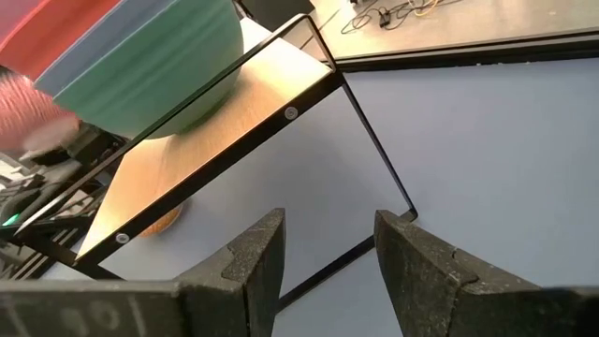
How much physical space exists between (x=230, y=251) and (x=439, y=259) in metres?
0.048

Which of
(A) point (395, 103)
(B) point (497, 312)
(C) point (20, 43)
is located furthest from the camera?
(A) point (395, 103)

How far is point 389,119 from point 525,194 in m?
0.187

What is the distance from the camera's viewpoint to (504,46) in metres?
0.342

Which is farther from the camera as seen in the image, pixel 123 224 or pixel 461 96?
pixel 461 96

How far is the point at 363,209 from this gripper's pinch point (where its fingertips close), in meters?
0.199

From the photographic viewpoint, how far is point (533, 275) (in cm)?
18.9

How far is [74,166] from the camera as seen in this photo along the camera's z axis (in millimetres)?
1089

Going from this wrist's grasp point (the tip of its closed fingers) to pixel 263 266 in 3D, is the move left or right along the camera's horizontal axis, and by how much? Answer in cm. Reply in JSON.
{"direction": "left", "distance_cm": 2.1}

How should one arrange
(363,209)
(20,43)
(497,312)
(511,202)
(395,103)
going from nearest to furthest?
1. (497,312)
2. (20,43)
3. (511,202)
4. (363,209)
5. (395,103)

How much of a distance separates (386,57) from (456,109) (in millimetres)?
178

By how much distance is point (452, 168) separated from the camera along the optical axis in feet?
0.917

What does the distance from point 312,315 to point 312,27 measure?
219mm

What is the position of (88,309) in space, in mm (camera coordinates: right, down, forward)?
(-25, 16, 34)

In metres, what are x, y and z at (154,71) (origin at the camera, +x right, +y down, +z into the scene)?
(-0.092, -0.060, 0.184)

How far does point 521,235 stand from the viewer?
0.209 metres

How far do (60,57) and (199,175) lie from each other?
99 millimetres

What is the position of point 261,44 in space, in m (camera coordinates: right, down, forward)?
(-0.024, -0.068, 0.164)

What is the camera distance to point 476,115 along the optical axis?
1.018ft

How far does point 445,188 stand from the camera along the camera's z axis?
0.269m

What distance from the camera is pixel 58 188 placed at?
3.318 feet

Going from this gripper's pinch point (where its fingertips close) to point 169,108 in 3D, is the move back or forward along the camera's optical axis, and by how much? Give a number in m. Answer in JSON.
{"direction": "forward", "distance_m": 0.094}

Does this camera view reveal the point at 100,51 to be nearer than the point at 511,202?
Yes

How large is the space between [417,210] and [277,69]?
6.74 inches

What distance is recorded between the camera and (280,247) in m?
0.097

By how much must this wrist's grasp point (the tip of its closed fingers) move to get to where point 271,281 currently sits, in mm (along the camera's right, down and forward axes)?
(-20, 13, -23)

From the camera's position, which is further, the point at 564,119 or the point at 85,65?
the point at 564,119
